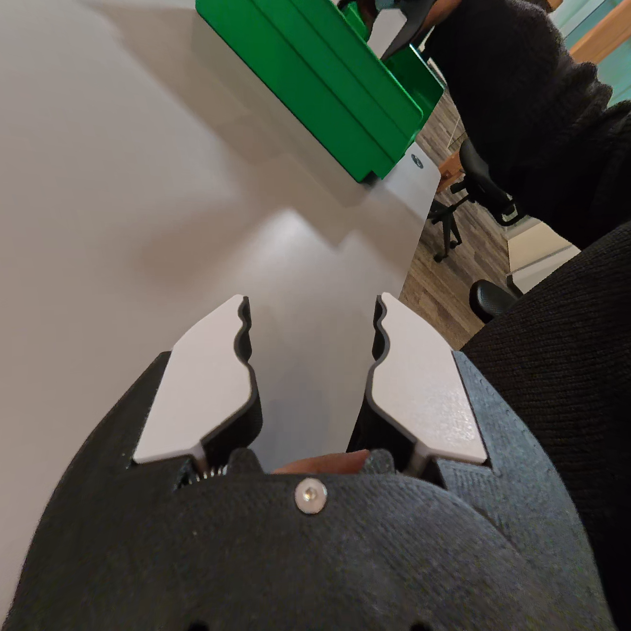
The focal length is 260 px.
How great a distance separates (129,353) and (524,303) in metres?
0.353

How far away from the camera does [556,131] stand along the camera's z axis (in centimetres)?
31.8

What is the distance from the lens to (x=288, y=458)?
0.163 metres

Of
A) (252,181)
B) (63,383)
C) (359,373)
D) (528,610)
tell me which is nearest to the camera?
(528,610)

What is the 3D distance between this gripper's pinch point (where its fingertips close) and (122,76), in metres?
0.243

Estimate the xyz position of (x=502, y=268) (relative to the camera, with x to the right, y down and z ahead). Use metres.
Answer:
(2.056, -0.510, 2.903)

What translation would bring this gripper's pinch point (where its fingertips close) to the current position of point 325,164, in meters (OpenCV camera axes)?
(0.013, -0.176, 0.182)

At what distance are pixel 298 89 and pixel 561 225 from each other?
381 millimetres

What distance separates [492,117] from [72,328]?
19.06 inches

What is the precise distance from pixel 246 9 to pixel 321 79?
0.101 metres

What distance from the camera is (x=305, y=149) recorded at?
313 mm

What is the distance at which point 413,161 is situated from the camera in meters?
0.510

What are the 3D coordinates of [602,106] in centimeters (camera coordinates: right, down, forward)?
(32.7, -23.7, 30.1)

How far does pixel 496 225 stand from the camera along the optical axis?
344.2cm

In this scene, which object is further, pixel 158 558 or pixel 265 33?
pixel 265 33

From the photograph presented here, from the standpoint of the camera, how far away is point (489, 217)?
343.0cm

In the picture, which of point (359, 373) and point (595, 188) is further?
point (595, 188)

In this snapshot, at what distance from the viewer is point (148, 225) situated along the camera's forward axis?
17.3 cm

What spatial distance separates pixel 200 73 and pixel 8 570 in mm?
373

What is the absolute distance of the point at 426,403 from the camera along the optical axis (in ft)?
0.235

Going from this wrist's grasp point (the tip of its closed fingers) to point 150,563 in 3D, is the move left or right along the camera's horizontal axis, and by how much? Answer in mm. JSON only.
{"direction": "left", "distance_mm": 25}

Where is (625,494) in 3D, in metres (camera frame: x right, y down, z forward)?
(0.190, 0.110, 0.163)

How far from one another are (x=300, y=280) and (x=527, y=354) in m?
0.222

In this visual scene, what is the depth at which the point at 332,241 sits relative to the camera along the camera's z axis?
0.274 meters

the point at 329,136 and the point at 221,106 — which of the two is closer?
the point at 221,106

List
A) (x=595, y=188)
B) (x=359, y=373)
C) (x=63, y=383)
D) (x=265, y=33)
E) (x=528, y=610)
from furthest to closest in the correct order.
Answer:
1. (x=595, y=188)
2. (x=265, y=33)
3. (x=359, y=373)
4. (x=63, y=383)
5. (x=528, y=610)

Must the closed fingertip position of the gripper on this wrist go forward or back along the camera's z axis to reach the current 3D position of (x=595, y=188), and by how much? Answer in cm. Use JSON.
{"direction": "forward", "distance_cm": 16.6}
